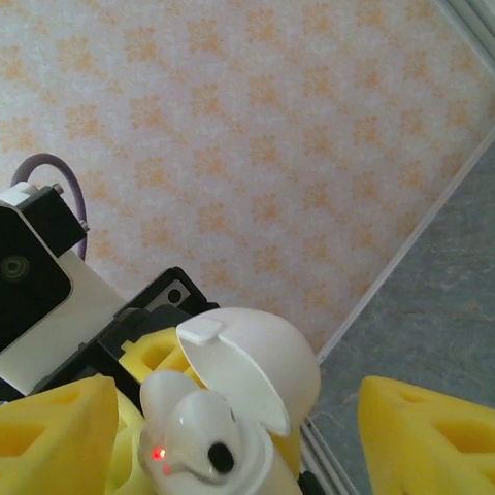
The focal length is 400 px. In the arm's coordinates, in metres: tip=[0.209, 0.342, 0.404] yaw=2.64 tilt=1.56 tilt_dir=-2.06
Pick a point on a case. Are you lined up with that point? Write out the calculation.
Case: at (259, 469)
Going straight down, the gripper lands at: (238, 395)
Error right in the image ≈ 0.006 m
Error up in the image ≈ -0.022 m
Image right, in the arm's axes = (cos(yaw), sin(yaw)) = (cos(2.64), sin(2.64)) = (-0.877, 0.481)
Image up, in the arm's axes = (-sin(yaw), cos(yaw)) = (-0.481, -0.877)
Move = error right × image right + error up × image up = 0.006 × (-0.877, 0.481) + (-0.022) × (-0.481, -0.877) = (0.005, 0.022) m
Target = tip + move = (0.209, 0.342) + (0.005, 0.022) = (0.214, 0.364) m
Length of the move = √(0.005² + 0.022²) = 0.023 m
Lined up (within 0.02 m)? 0.023 ≥ 0.02, so no
